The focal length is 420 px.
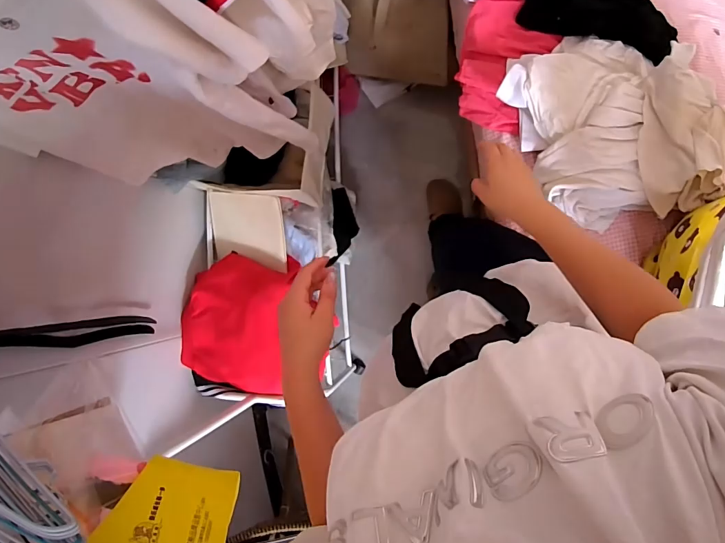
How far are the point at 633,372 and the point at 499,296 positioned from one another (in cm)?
24.1

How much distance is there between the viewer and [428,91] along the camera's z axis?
130.9 centimetres

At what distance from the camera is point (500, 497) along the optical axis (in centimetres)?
17.9

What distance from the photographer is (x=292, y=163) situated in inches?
37.83

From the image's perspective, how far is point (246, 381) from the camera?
3.070 ft

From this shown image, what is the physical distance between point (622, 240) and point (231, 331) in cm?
85.8

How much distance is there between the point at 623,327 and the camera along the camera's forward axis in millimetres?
345

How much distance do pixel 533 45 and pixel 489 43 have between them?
0.088m

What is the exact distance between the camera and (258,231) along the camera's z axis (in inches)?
39.00

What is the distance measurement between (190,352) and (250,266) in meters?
0.266

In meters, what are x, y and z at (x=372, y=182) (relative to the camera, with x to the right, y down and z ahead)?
(0.029, -0.283, 1.337)

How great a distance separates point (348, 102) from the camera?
128.8 cm

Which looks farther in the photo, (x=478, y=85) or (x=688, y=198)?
(x=478, y=85)

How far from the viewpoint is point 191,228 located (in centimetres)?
109.1

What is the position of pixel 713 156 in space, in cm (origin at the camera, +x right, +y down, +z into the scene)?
(60.6, -19.4, 52.8)

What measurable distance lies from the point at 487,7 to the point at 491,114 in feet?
0.776

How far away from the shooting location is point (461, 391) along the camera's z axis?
252 mm

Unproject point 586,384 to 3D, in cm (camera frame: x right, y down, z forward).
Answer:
(11.7, 6.3, 19.7)

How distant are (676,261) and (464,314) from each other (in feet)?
1.238
